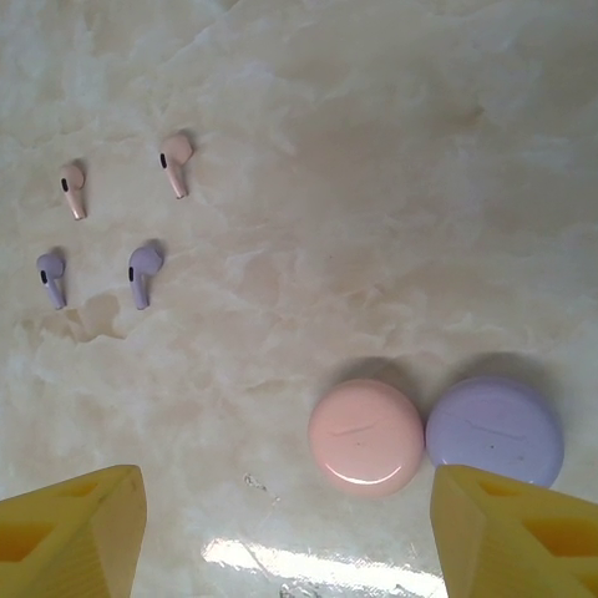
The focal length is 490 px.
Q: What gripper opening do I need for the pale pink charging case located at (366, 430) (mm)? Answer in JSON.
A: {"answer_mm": 47}
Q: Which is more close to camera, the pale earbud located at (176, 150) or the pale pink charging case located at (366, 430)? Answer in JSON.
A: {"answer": "pale pink charging case"}
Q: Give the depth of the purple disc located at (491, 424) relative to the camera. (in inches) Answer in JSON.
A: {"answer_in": 7.1}
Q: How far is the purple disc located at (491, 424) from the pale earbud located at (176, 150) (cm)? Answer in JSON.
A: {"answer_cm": 19.7}
